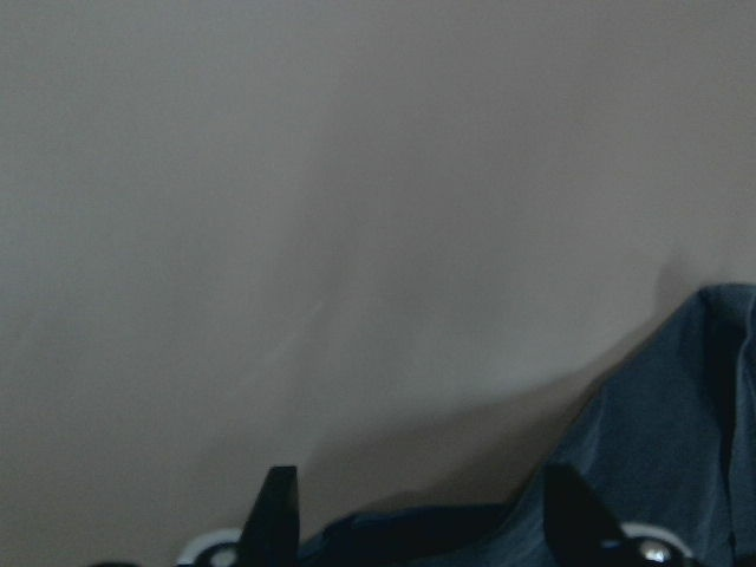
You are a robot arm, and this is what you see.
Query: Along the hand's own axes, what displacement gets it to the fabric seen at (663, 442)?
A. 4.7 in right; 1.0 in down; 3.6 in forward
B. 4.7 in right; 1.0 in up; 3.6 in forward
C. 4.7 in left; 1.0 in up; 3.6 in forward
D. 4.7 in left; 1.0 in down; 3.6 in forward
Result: A. 4.7 in right; 1.0 in down; 3.6 in forward
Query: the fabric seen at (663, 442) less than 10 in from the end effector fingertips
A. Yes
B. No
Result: A. Yes
